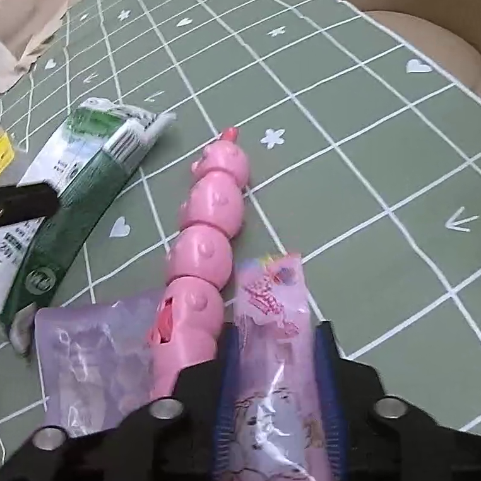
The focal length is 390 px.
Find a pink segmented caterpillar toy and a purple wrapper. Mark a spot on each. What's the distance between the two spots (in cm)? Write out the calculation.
Pink segmented caterpillar toy: pixel (205, 243), depth ≈ 15.5 cm
Purple wrapper: pixel (91, 357), depth ≈ 17.5 cm
Offset in the image plane ≈ 8.7 cm
Depth offset = 17.5 - 15.5 = 2.0 cm
Distance = √(offset in the image plane² + depth offset²) = √(8.7² + 2.0²) = 8.9 cm
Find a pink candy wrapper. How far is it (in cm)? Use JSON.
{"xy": [274, 395], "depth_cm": 10.6}
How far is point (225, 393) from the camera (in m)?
0.088
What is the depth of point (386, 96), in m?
0.204
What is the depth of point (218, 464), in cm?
6.9
